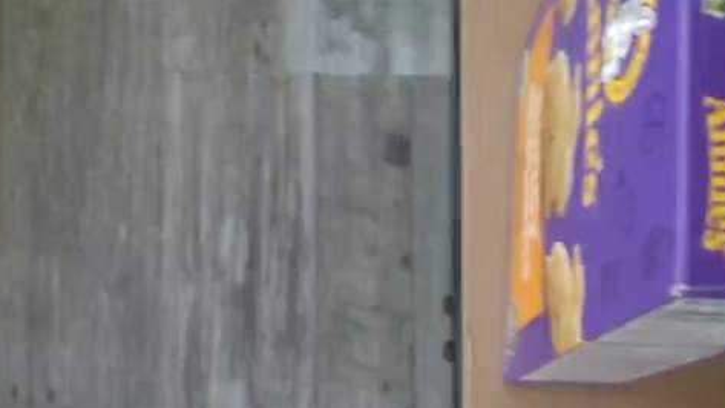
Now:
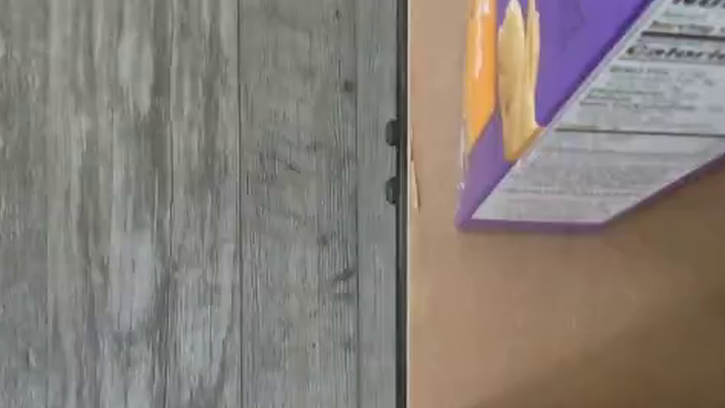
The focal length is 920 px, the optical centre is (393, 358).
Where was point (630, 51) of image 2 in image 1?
[653, 318]
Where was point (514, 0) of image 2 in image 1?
[560, 244]
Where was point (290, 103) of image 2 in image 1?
[358, 274]
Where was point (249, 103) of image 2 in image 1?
[324, 275]
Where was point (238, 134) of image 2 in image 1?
[315, 299]
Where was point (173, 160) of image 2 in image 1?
[262, 321]
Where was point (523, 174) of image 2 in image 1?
[567, 361]
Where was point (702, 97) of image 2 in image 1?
[702, 332]
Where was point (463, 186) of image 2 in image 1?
[511, 353]
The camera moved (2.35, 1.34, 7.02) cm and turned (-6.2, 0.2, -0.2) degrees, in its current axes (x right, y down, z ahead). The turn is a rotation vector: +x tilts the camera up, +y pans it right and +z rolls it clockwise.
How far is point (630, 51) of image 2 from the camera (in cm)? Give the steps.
In image 1: (653, 318)
Lens distortion: small
Without the rotation = (653, 318) rotated by (6.2, -0.2, 0.2) degrees = (653, 218)
Disparity in y = 218 - 51 = 167 px
Pixels from centre = 218 - 358 = -140 px
Depth = (focal length * move down - pixels from centre * move ahead) / disparity = (920 * 1.34 - (-140) * 7.02) / 167 = (1232.8 - (-982.8)) / 167 = 2215.6 / 167 = 13.3 cm
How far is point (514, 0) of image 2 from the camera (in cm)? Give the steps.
In image 1: (560, 244)
Lens distortion: small
Without the rotation = (560, 244) rotated by (6.2, -0.2, 0.2) degrees = (560, 142)
Disparity in y = 142 - 0 = 142 px
Pixels from centre = 142 - 358 = -216 px
Depth = (focal length * move down - pixels from centre * move ahead) / disparity = (920 * 1.34 - (-216) * 7.02) / 142 = (1232.8 - (-1516.32)) / 142 = 2749.12 / 142 = 19.4 cm
